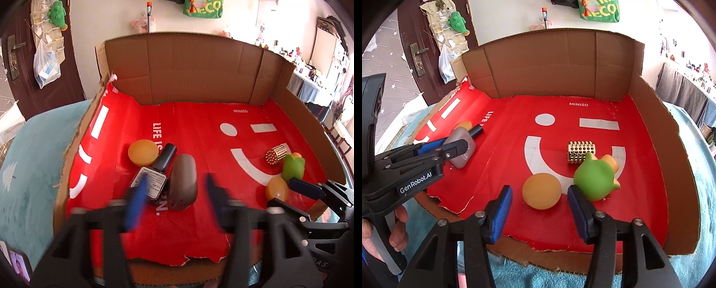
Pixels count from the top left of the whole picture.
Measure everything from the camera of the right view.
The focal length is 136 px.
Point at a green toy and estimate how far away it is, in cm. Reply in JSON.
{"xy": [594, 179], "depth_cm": 11.0}
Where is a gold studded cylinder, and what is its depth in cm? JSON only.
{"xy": [581, 152], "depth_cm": 14.0}
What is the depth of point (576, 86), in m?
0.23
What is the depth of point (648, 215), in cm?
9.3
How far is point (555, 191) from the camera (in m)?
0.12
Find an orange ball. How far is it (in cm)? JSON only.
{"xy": [541, 191], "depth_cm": 12.3}
